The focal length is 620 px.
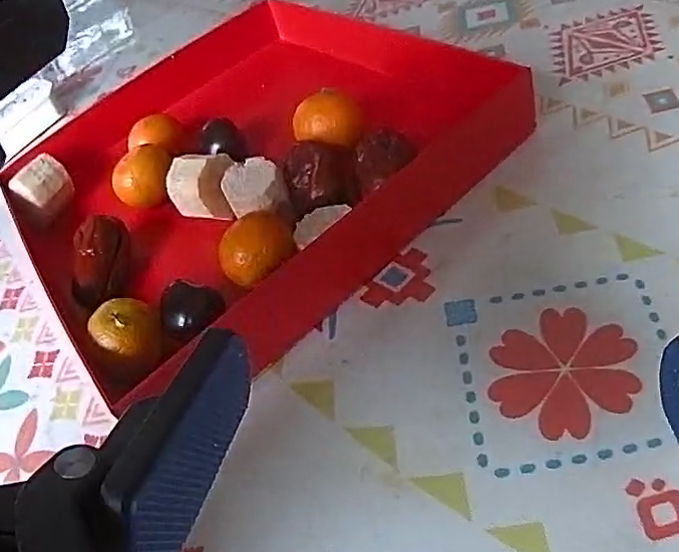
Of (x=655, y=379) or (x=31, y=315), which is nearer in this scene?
(x=655, y=379)

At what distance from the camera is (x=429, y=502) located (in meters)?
0.188

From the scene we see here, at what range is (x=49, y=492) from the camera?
0.076m

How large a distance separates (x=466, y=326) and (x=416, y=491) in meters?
0.067

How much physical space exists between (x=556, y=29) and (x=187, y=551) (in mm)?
352

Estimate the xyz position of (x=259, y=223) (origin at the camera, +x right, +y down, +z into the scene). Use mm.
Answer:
(-33, -21, 250)

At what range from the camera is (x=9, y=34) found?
11.1 centimetres

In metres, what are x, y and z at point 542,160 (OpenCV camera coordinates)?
(0.095, -0.053, 0.274)

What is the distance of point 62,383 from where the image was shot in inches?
10.52

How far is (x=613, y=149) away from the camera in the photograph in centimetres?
26.6

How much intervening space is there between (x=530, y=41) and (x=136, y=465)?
0.347 metres

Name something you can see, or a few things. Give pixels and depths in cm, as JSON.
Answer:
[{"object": "tray", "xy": [313, 49], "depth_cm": 40.4}]

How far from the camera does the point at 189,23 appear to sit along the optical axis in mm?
520

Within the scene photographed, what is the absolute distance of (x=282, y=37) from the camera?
16.90 inches

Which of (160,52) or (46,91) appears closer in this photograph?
(46,91)

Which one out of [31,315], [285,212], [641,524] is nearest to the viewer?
[641,524]

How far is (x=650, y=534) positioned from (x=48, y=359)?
26.5 cm

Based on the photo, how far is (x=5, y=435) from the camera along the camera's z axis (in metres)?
0.255
